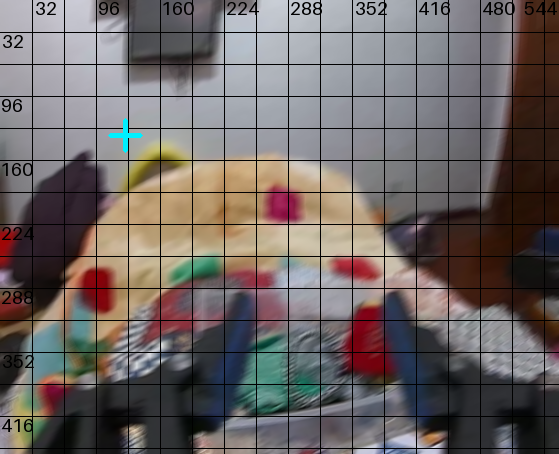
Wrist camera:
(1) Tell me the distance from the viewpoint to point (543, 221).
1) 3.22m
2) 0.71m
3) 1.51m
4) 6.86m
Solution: 3
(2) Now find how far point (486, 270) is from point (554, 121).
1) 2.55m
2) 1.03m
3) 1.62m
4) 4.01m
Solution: 2
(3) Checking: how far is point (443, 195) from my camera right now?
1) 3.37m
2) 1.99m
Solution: 2
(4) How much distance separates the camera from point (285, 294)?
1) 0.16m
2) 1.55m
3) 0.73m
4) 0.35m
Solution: 4
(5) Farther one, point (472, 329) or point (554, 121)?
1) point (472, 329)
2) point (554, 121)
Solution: 2
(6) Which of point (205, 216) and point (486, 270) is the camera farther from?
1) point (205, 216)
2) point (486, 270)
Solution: 2
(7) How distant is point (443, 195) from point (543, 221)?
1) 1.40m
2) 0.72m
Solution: 2
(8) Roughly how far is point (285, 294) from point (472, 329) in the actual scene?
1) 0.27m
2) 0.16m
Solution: 1
